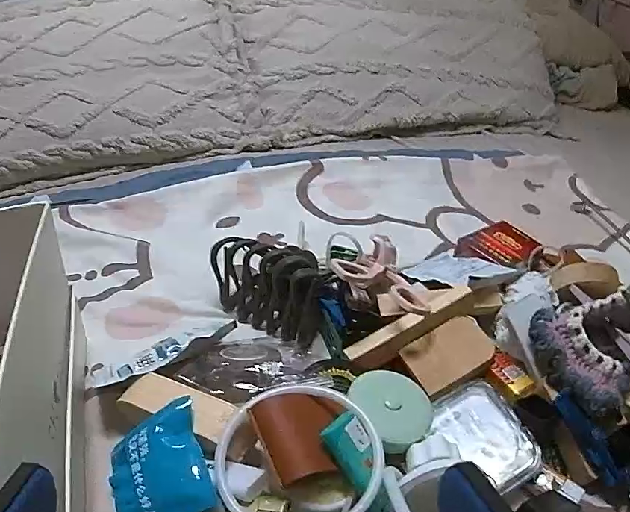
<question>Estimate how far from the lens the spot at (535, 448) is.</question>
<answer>8.5 inches</answer>
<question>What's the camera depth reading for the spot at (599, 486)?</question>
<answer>8.4 inches</answer>
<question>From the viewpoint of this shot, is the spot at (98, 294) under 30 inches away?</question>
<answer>Yep</answer>
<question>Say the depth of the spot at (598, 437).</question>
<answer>8.5 inches</answer>
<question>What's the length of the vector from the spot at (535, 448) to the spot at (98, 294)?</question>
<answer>13.6 inches</answer>
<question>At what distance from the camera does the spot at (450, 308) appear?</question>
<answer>11.4 inches</answer>
